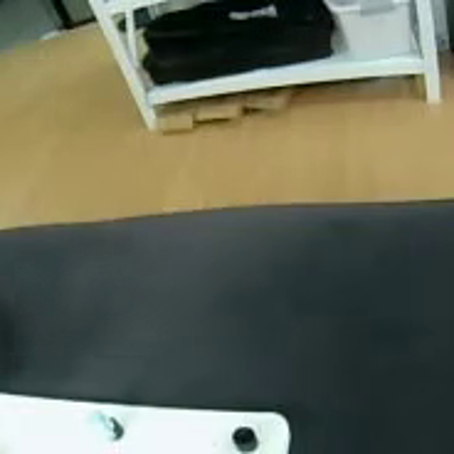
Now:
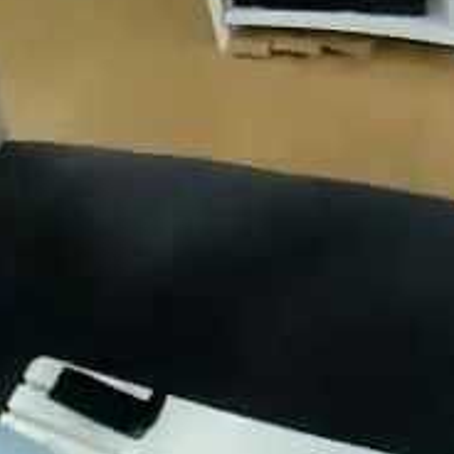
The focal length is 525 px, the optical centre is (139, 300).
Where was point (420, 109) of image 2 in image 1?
[339, 145]
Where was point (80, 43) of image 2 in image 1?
[25, 144]
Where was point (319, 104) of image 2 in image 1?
[243, 162]
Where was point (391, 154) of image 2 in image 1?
[314, 193]
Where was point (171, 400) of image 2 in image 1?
out of view
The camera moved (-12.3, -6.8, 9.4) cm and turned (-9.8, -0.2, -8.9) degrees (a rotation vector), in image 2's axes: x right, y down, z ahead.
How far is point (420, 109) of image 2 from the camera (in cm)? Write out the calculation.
In image 1: (339, 145)
Lens distortion: too large to triangulate
Estimated depth ≈ 140.4 cm
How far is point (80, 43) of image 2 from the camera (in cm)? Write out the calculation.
In image 1: (25, 144)
Lens distortion: too large to triangulate
Estimated depth ≈ 217.9 cm
